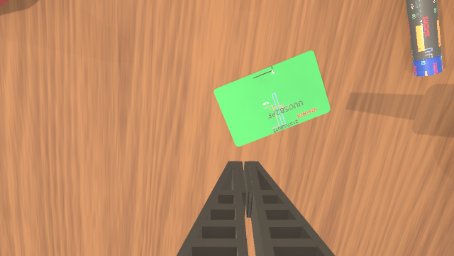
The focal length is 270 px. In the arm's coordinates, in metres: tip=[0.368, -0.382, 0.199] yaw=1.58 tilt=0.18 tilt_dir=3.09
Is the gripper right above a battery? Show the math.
Battery: pixel (424, 37)
Where the gripper would land: (231, 115)
Error right in the picture ≈ 0.141 m
Error up in the picture ≈ 0.064 m
Picture right, in the arm's axes = (cos(yaw), sin(yaw)) = (cos(1.58), sin(1.58)) = (-0.009, 1.000)
Picture up, in the arm's axes = (-sin(yaw), cos(yaw)) = (-1.000, -0.009)
Move = error right × picture right + error up × picture up = 0.141 × (-0.009, 1.000) + 0.064 × (-1.000, -0.009) = (-0.065, 0.140) m
New position = tip + move = (0.368, -0.382) + (-0.065, 0.140) = (0.303, -0.242) m
Distance to move = √((-0.065)² + 0.140²) = 0.154 m
Lined up (within 0.02 m)? 0.154 ≥ 0.02, so no
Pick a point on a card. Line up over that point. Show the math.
Card: pixel (273, 99)
Where the gripper would land: (231, 115)
Error right in the picture ≈ 0.035 m
Error up in the picture ≈ 0.014 m
Picture right, in the arm's axes = (cos(yaw), sin(yaw)) = (cos(1.58), sin(1.58)) = (-0.009, 1.000)
Picture up, in the arm's axes = (-sin(yaw), cos(yaw)) = (-1.000, -0.009)
Move = error right × picture right + error up × picture up = 0.035 × (-0.009, 1.000) + 0.014 × (-1.000, -0.009) = (-0.014, 0.035) m
New position = tip + move = (0.368, -0.382) + (-0.014, 0.035) = (0.354, -0.347) m
Distance to move = √((-0.014)² + 0.035²) = 0.038 m
Lined up already (within 0.02 m)? 0.038 ≥ 0.02, so no
